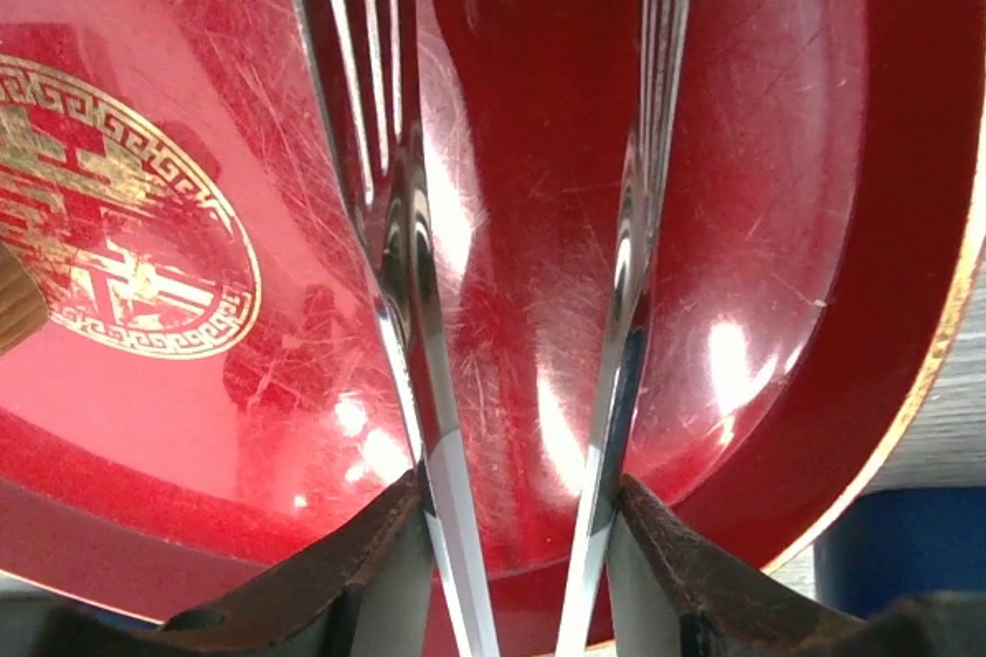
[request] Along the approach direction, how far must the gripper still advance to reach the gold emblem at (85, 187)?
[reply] approximately 3.2 centimetres
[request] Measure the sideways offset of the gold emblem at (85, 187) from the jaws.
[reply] left: 8.0 centimetres
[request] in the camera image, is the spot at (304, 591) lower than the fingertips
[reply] yes
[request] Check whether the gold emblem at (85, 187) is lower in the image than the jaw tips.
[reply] no
